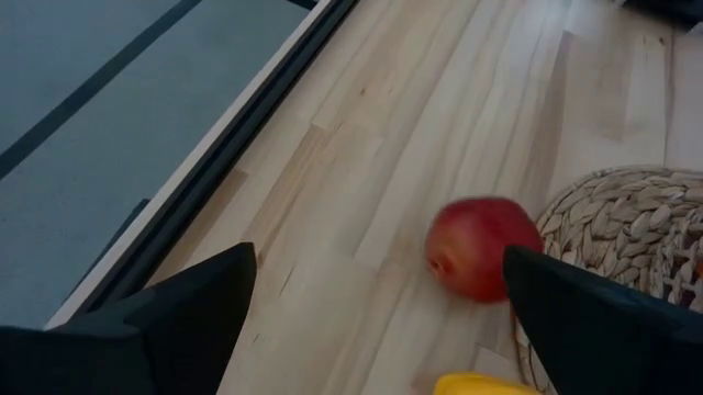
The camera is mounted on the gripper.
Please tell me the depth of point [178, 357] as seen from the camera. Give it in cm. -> 6.7 cm.
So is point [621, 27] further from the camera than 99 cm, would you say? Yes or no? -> No.
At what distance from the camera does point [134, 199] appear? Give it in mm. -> 1144 mm.
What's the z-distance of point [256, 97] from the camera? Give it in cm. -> 33.3 cm.
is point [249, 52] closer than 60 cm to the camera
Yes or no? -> No.
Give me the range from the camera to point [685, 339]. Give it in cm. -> 5.6 cm.
